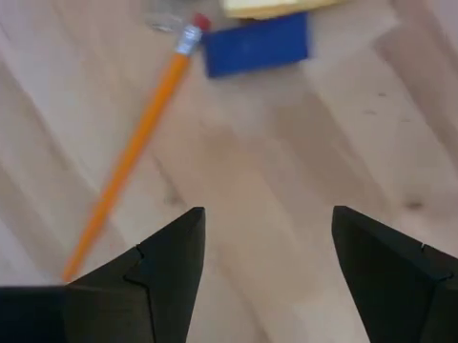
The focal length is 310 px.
**Question:** Can you estimate how wide the blue block @ [264, 44] actually is? Reply in plain English.
**Answer:** A gripper closing on the blue block @ [264, 44] needs an opening of about 2.0cm.

**Question:** how long the blue block @ [264, 44] is? Reply in plain English.
**Answer:** The length of the blue block @ [264, 44] is about 4.7cm.

**Question:** What's the distance to the blue block @ [264, 44] from the camera position? Reply in plain English.
**Answer:** From the lens, the blue block @ [264, 44] is about 13.7cm away.

